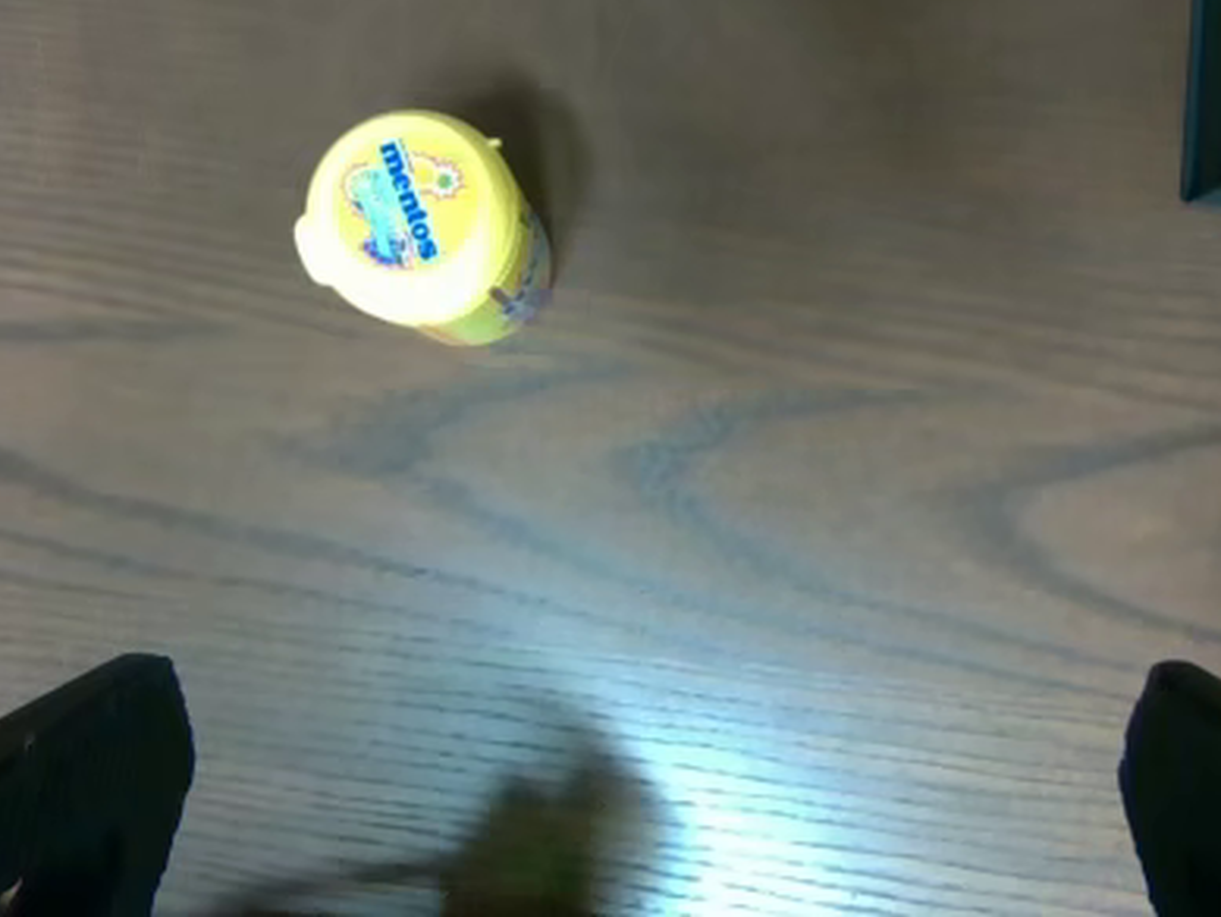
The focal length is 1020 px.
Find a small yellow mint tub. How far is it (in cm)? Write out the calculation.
Pixel: (422, 237)
Opposite edges: (398, 321), (469, 127)
Span in pixels = sqrt((469 - 398)**2 + (321 - 127)**2) = 207 px
True span ~ 5.4 cm
Distance = focal length * true span / span in pixels = 1020 * 5.4 / 207 = 26.6 cm
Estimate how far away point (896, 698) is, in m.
0.34
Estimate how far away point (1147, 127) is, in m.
0.35
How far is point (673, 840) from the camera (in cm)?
33.4
